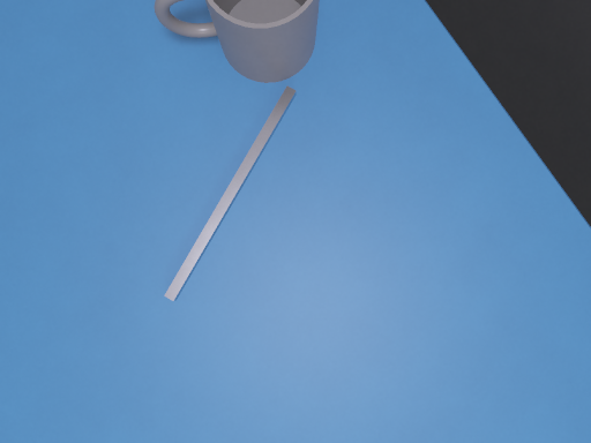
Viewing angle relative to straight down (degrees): 4
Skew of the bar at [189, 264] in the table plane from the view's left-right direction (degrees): 60
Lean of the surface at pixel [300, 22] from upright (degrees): 0
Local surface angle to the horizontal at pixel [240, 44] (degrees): 90
